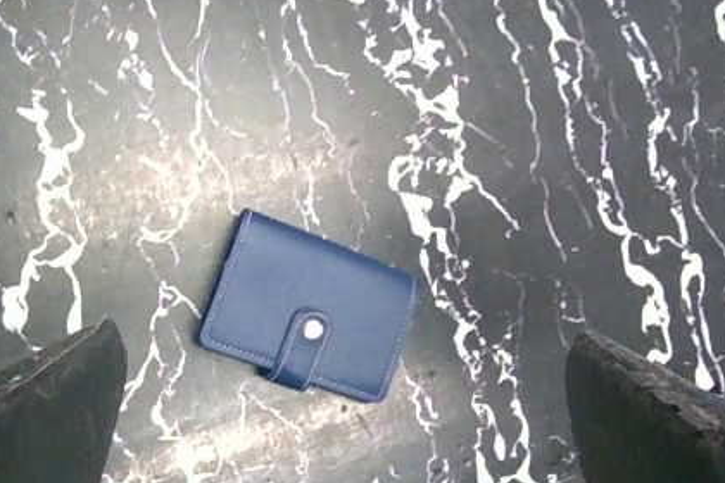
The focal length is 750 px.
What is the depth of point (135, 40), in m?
0.38
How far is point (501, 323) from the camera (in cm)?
44.9
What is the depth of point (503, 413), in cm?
44.5
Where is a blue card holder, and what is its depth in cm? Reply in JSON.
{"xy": [311, 307], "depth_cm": 39.6}
